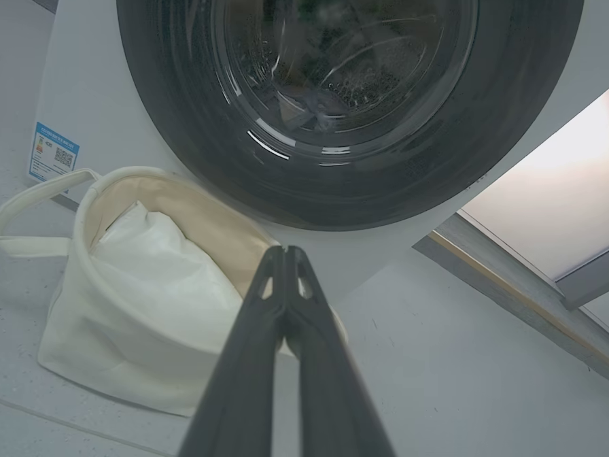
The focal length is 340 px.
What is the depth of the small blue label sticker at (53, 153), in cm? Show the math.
Actual size ≈ 7.4 cm
Edges: (32, 150), (76, 158)
Size in pixels = √((76 - 32)² + (158 - 150)²) = 45 px
Depth = focal length · actual size / size in pixels = 340 · 7.4 / 45 = 55.9 cm
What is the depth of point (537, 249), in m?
1.777
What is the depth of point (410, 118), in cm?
45.8
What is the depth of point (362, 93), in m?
0.465
